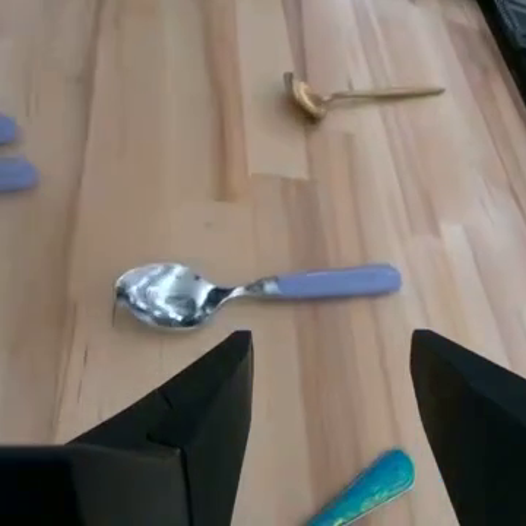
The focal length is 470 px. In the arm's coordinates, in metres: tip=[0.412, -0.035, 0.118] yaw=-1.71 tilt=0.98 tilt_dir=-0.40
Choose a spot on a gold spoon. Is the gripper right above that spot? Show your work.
Gold spoon: at (313, 103)
Where the gripper would land: (216, 452)
Offset right in the picture ≈ 0.041 m
Offset up in the picture ≈ 0.232 m
Picture right, in the arm's axes = (cos(yaw), sin(yaw)) = (cos(-1.71), sin(-1.71)) = (-0.139, -0.990)
Picture up, in the arm's axes = (-sin(yaw), cos(yaw)) = (0.990, -0.139)
Move = offset right * picture right + offset up * picture up = 0.041 * (-0.139, -0.990) + 0.232 * (0.990, -0.139) = (0.224, -0.073) m
New position = tip + move = (0.412, -0.035) + (0.224, -0.073) = (0.636, -0.108) m
Distance to move = sqrt(0.224^2 + (-0.073)^2) = 0.236 m
Lined up (within 0.02 m)? 0.236 >= 0.02, so no
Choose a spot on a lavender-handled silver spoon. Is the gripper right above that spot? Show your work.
Lavender-handled silver spoon: at (167, 294)
Where the gripper would land: (216, 452)
Offset right in the picture ≈ -0.033 m
Offset up in the picture ≈ 0.066 m
Picture right, in the arm's axes = (cos(yaw), sin(yaw)) = (cos(-1.71), sin(-1.71)) = (-0.139, -0.990)
Picture up, in the arm's axes = (-sin(yaw), cos(yaw)) = (0.990, -0.139)
Move = offset right * picture right + offset up * picture up = -0.033 * (-0.139, -0.990) + 0.066 * (0.990, -0.139) = (0.070, 0.023) m
New position = tip + move = (0.412, -0.035) + (0.070, 0.023) = (0.482, -0.012) m
Distance to move = sqrt(0.070^2 + 0.023^2) = 0.074 m
Lined up (within 0.02 m)? 0.074 >= 0.02, so no
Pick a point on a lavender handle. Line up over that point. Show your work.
Lavender handle: at (367, 279)
Where the gripper would land: (216, 452)
Offset right in the picture ≈ 0.078 m
Offset up in the picture ≈ 0.101 m
Picture right, in the arm's axes = (cos(yaw), sin(yaw)) = (cos(-1.71), sin(-1.71)) = (-0.139, -0.990)
Picture up, in the arm's axes = (-sin(yaw), cos(yaw)) = (0.990, -0.139)
Move = offset right * picture right + offset up * picture up = 0.078 * (-0.139, -0.990) + 0.101 * (0.990, -0.139) = (0.089, -0.091) m
New position = tip + move = (0.412, -0.035) + (0.089, -0.091) = (0.501, -0.126) m
Distance to move = sqrt(0.089^2 + (-0.091)^2) = 0.127 m
Already lined up (within 0.02 m)? 0.127 >= 0.02, so no
